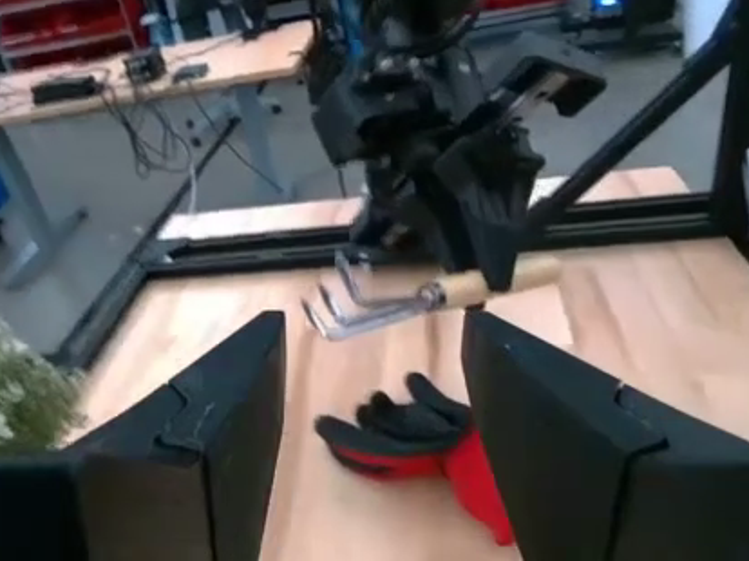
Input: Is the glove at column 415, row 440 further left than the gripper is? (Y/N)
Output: N.
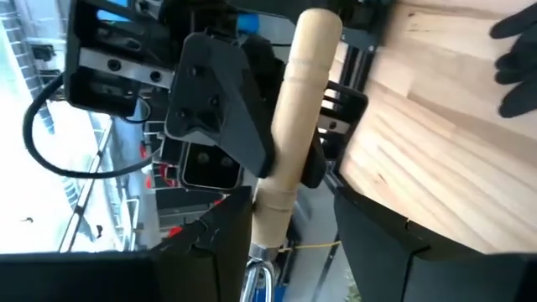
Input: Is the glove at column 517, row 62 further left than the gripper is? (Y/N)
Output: N.
